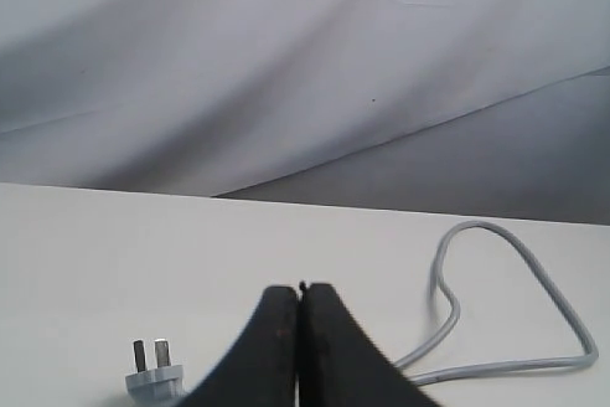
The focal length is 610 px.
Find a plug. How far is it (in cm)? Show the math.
Position in the image: (154, 389)
Edge pixels: (125, 379), (182, 375)
Apparent size = sqrt((182 - 125)^2 + (379 - 375)^2) = 57 px
Physical size: about 3.5 cm
Depth = focal length * physical size / apparent size = 610 * 3.5 / 57 = 37.5 cm
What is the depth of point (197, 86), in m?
0.90
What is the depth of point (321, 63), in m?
0.91
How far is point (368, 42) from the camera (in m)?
0.91
